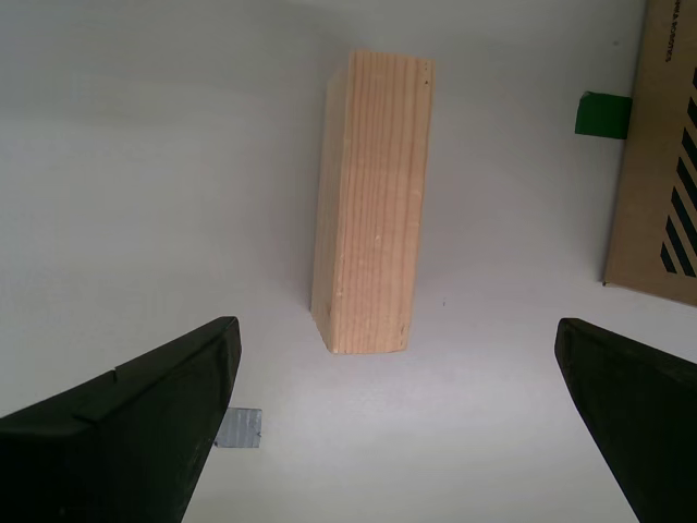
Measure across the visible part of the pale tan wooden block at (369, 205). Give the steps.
Actual span ≈ 12.1 cm
Opposite edges: (357, 353), (382, 54)
Apparent span = sqrt((382 - 357)^2 + (353 - 54)^2) = 300 px
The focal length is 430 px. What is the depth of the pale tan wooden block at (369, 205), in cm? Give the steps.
Depth = focal length * actual span / apparent span = 430 * 12.1 / 300 = 17.3 cm
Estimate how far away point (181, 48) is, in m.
0.20
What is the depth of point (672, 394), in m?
0.07
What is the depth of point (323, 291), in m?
0.20
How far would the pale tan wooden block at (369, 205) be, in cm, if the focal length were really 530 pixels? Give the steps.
Depth = focal length * actual span / apparent span = 530 * 12.1 / 300 = 21.4 cm
